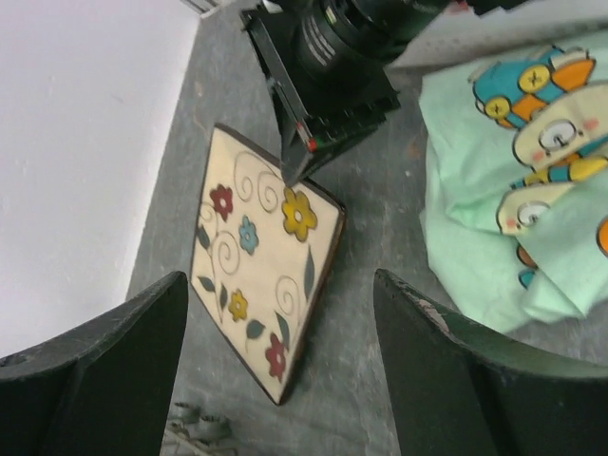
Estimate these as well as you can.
Q: What is the depth value of point (489,69)? [mm] Just the number.
A: 262
Q: Say how far point (489,69) is from point (43,82). [mm] Just the number.
A: 564
Q: By how much does the camera's distance to point (43,82) exceed its distance to point (370,150)? [mm] Just the number.
A: 157
Q: I want to know how far point (419,239) is from point (275,268). [mm] Just the number.
A: 130
Q: Which lies at a shorter distance from the camera: point (442,416) or point (419,239)?
A: point (442,416)
Q: How far off is point (515,132) from whoever took this picture? [mm] Just the number.
A: 258
Q: Report the depth value at point (275,268). [mm] Just the number.
A: 379
Q: Between point (370,150) and point (442,416), what's the distance? [mm] Just the number.
A: 324
